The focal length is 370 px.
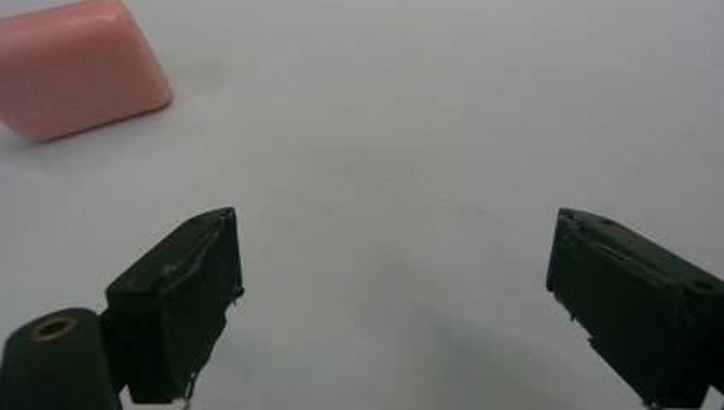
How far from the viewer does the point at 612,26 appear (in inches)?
8.97

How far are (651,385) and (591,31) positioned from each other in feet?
0.761

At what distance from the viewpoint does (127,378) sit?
63 millimetres

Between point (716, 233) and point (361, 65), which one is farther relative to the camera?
point (361, 65)

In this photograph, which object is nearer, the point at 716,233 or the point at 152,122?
the point at 716,233

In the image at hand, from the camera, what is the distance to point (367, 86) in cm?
20.7

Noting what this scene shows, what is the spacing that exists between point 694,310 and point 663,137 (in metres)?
0.161

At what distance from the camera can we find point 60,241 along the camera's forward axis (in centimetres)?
15.9

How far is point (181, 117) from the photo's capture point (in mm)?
199

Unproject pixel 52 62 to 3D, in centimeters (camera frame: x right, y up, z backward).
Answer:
(-13.7, 6.3, -16.4)

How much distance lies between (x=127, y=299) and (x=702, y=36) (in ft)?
1.006

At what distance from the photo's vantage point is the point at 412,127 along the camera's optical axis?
0.188 m

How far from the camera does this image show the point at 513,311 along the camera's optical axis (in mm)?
135

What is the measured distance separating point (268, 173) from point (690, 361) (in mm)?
155

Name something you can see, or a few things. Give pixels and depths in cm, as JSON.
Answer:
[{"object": "soap", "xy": [77, 77], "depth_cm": 17.2}]

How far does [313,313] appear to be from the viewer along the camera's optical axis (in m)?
0.137

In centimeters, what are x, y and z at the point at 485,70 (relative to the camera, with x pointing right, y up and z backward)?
(7.1, 7.6, -21.0)

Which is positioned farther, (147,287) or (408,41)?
(408,41)
